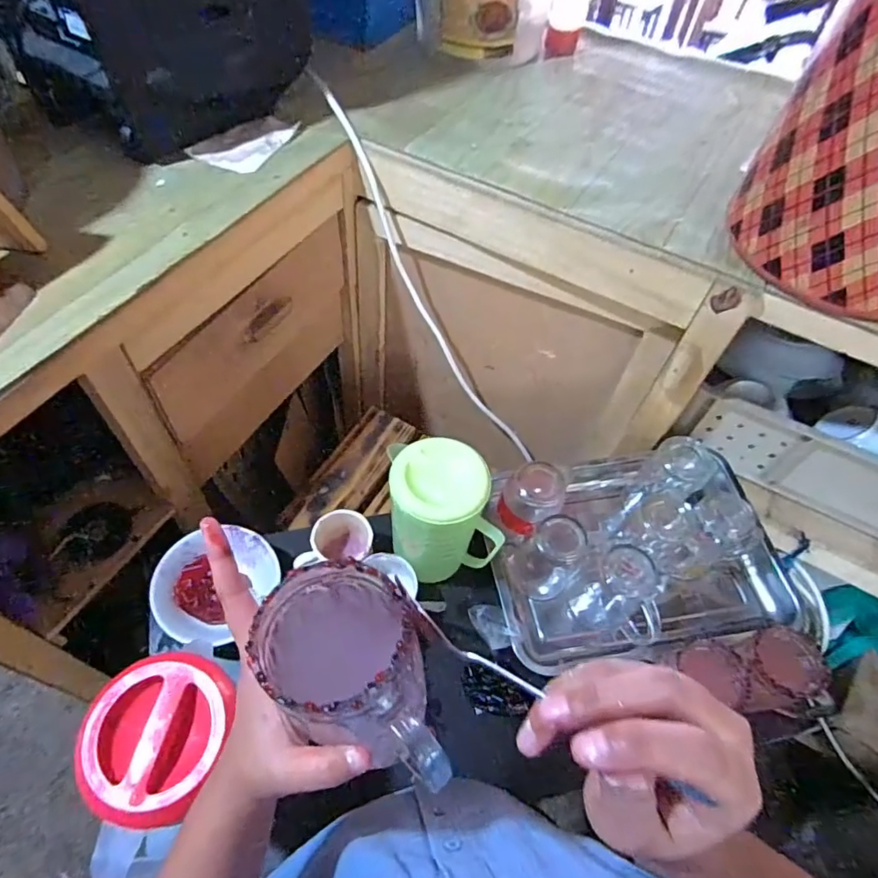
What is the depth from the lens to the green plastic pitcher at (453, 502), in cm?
65.5
